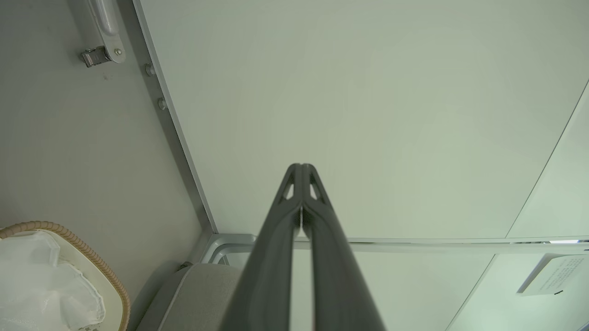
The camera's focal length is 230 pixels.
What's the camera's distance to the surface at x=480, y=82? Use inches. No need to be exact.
20 inches
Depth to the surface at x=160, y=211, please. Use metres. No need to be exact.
0.68 metres
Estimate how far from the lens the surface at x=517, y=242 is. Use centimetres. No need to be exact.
76 centimetres
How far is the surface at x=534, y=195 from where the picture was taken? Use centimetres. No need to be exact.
65 centimetres
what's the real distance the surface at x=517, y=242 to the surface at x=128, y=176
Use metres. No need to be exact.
1.24 metres
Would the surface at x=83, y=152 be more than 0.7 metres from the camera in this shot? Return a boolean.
False
